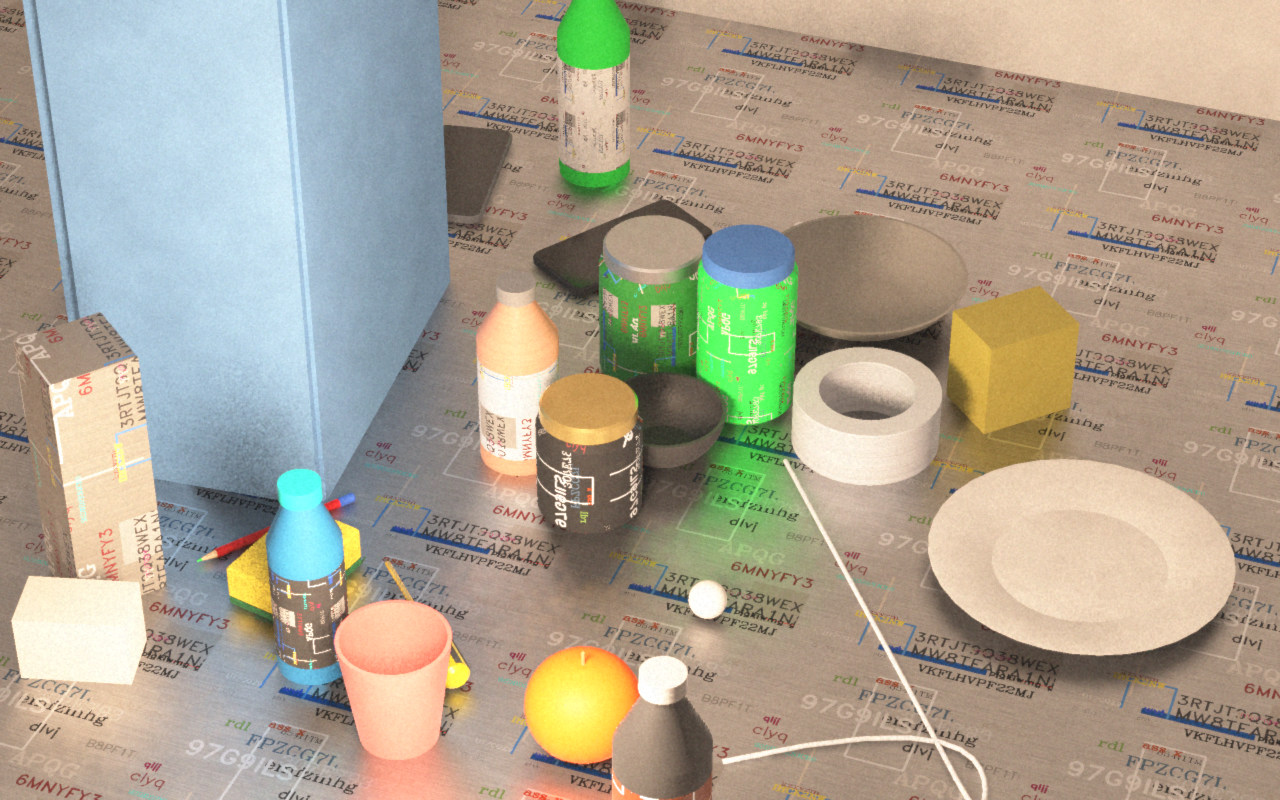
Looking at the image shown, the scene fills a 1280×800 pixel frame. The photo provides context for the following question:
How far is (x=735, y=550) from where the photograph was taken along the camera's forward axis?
7.160 ft

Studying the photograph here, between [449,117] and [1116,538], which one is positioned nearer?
[1116,538]

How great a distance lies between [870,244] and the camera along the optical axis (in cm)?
248.3

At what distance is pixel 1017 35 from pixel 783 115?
238mm

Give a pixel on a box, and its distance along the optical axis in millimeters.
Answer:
[91, 453], 2044 millimeters

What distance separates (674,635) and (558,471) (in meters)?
0.156

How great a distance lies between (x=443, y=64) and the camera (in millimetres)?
2757

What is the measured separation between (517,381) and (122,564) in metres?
0.325

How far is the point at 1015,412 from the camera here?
7.546ft

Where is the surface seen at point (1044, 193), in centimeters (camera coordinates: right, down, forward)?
(35.8, -18.3, 257.8)

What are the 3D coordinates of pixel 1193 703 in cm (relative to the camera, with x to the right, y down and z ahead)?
(39.0, 21.4, 204.9)

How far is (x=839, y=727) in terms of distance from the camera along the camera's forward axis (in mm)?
2028

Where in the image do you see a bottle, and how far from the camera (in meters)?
[514,373], 2.195 meters

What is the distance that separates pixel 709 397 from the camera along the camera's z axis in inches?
89.86

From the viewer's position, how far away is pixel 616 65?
8.263ft

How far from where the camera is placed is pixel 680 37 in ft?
9.181

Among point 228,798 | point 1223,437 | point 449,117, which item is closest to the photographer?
point 228,798

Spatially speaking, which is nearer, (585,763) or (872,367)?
(585,763)

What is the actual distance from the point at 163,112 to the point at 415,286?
1.240 feet
